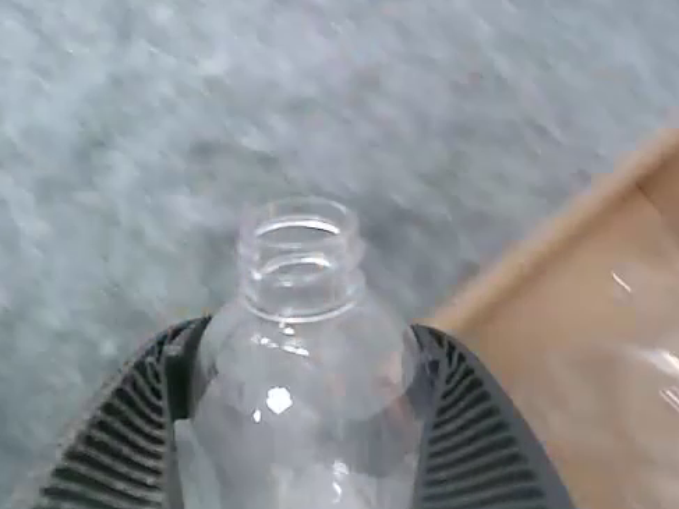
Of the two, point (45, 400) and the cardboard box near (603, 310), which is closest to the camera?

Point (45, 400)

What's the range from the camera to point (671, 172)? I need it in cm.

Around 26.2 centimeters

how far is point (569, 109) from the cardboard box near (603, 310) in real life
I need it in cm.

Around 10.4 centimeters

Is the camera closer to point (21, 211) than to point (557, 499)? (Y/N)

N

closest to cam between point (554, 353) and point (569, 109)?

Point (554, 353)

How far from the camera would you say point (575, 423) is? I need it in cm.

Around 25.5 centimeters

